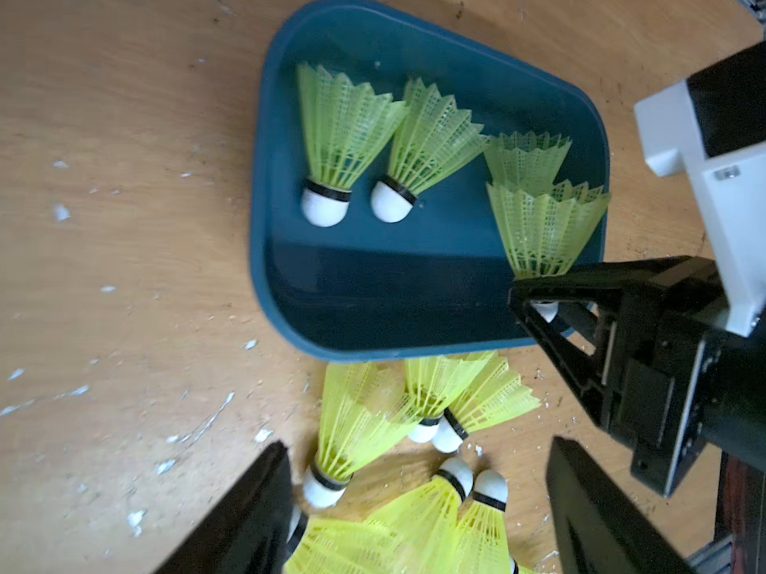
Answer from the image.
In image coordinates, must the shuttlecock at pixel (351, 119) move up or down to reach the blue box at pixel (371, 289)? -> Down.
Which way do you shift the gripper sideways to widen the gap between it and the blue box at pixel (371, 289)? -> Right.
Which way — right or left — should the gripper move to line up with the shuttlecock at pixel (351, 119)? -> Left.
